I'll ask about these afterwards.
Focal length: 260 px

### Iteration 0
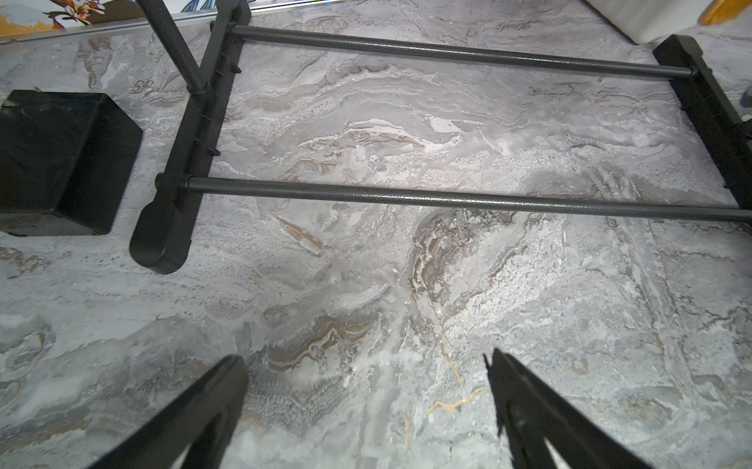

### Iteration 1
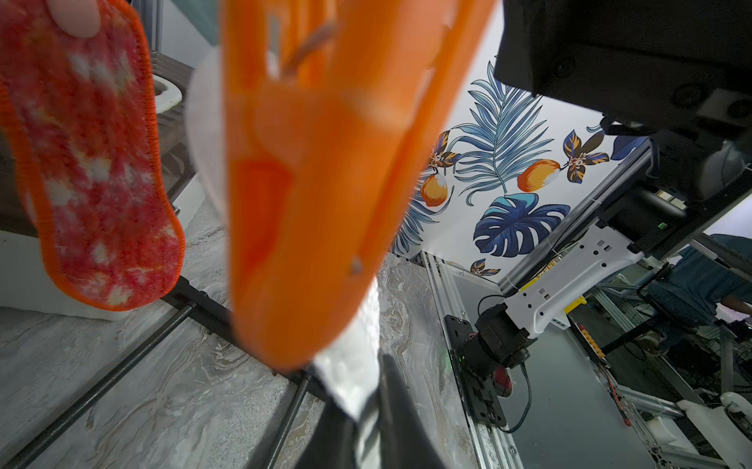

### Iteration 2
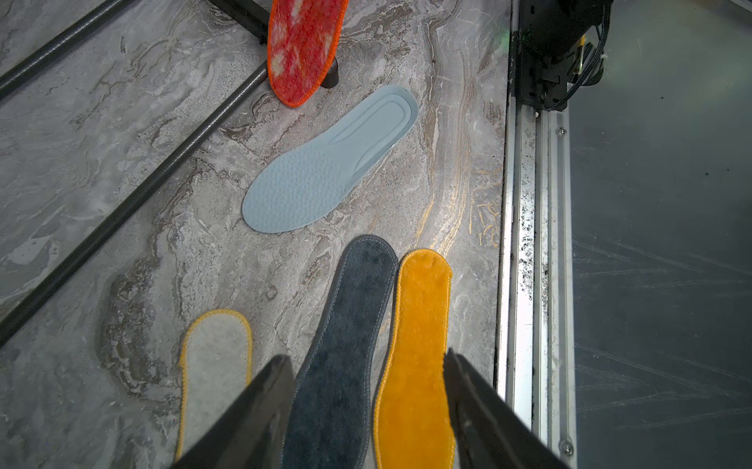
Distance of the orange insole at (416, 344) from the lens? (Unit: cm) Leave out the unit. 27.2
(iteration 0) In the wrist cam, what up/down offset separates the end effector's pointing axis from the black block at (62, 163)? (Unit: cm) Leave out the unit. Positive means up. +3.8
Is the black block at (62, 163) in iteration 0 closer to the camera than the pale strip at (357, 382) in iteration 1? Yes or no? No
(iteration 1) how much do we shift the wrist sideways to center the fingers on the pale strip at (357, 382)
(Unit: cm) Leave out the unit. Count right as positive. -0.4
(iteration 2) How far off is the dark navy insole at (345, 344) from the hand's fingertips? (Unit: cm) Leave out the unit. 18.4
